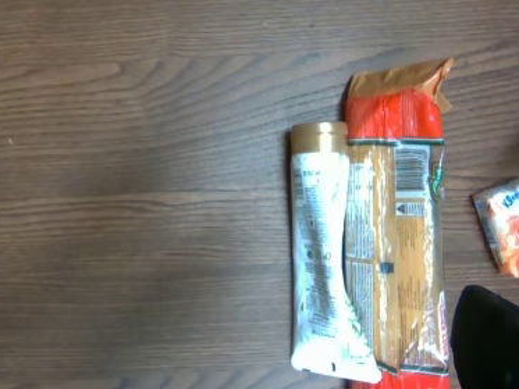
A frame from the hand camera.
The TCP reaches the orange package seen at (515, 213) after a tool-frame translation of 0.26 metres to the right, 0.14 metres down and 0.25 metres forward.
